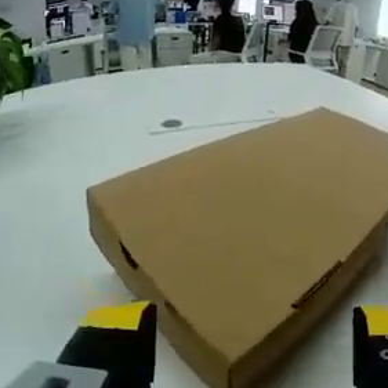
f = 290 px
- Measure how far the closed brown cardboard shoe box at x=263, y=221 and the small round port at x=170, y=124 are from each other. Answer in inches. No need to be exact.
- I get 16 in.
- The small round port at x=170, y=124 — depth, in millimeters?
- Looks like 530 mm.
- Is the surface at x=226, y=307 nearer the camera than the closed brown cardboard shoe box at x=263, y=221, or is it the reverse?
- Should be the surface at x=226, y=307.
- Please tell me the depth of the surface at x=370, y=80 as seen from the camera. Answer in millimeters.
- About 3650 mm from the camera.
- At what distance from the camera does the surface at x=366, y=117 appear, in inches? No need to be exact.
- About 22 in.
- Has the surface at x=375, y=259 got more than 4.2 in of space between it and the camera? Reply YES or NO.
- YES
